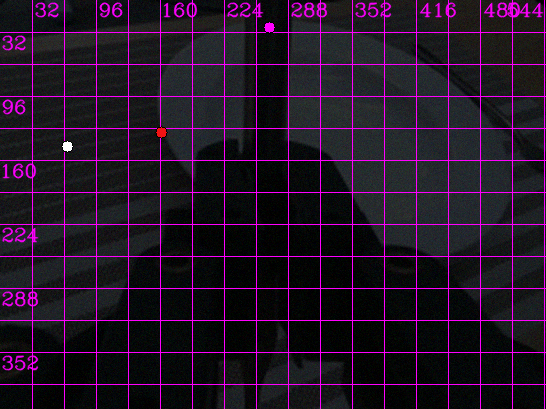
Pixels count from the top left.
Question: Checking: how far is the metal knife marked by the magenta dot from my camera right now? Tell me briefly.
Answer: Around 0.087 m.

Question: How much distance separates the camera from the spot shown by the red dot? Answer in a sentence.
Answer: It's about 0.316 m away.

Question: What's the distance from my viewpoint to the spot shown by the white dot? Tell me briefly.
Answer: 0.290 m, roughly.

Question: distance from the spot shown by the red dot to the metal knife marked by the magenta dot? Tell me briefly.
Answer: Looks like 0.240 m.

